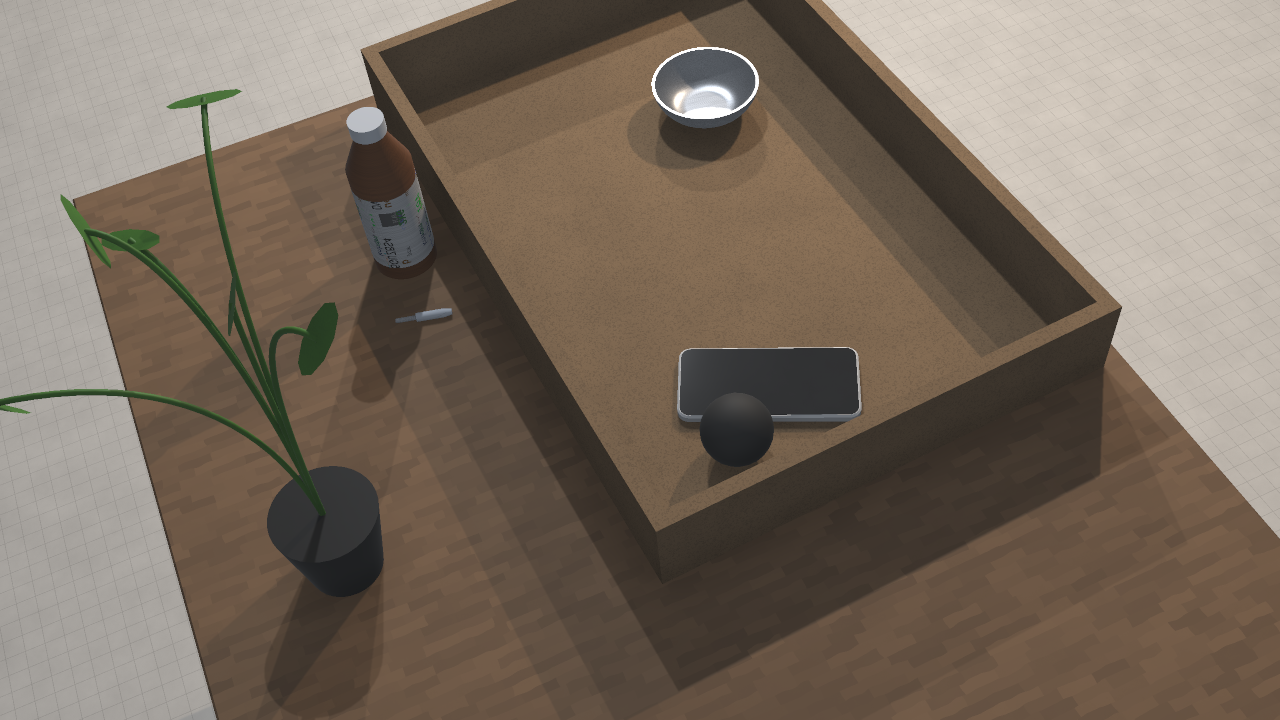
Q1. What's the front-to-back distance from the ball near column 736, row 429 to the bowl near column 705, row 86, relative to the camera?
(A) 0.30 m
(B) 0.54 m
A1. (A)

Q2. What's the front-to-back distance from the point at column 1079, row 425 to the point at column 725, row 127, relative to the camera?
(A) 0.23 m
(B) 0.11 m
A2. (A)

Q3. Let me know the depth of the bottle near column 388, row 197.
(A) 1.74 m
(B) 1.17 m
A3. (B)

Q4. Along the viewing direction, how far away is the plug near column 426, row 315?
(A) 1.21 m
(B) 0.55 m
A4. (A)

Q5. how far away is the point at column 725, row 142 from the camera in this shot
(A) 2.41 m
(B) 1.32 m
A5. (B)

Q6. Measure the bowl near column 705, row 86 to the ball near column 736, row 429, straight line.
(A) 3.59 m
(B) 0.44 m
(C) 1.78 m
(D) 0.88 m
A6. (B)

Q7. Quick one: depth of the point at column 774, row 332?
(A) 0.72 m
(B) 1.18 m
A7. (B)

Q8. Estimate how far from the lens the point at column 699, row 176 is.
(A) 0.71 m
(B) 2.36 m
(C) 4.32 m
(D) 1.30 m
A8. (D)

